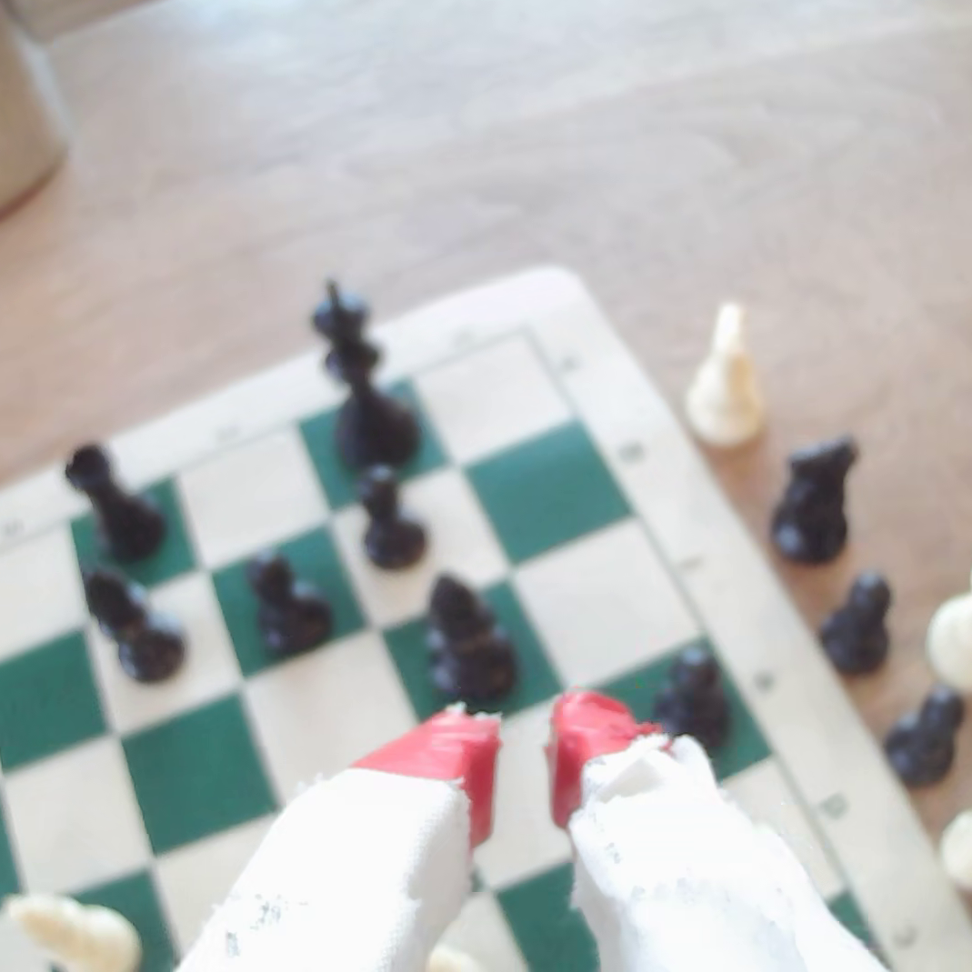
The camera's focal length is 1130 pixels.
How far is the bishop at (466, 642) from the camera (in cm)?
24.1
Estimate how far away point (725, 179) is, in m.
0.329
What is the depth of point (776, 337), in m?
0.295
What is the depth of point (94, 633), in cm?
27.6
